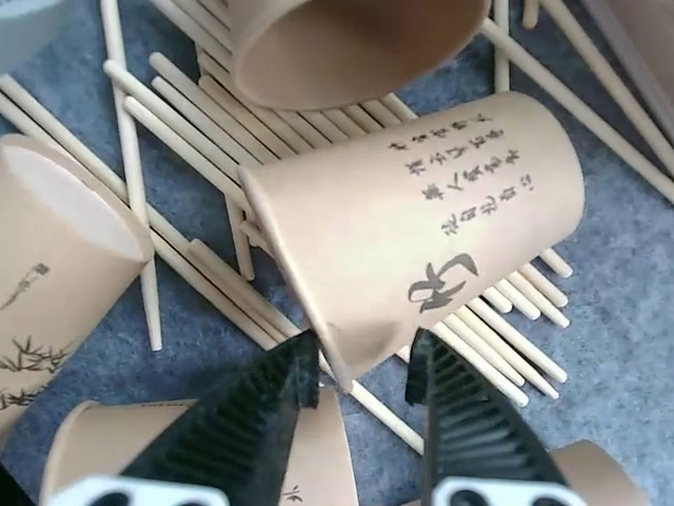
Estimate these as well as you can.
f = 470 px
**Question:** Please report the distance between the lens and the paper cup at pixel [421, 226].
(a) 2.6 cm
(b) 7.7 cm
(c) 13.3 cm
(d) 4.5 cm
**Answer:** (c)

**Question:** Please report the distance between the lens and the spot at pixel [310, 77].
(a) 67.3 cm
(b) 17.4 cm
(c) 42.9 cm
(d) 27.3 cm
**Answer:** (b)

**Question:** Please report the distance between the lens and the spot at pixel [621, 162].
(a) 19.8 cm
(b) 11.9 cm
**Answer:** (a)

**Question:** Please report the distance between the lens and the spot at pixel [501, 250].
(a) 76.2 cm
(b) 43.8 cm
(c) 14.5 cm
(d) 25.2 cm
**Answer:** (c)

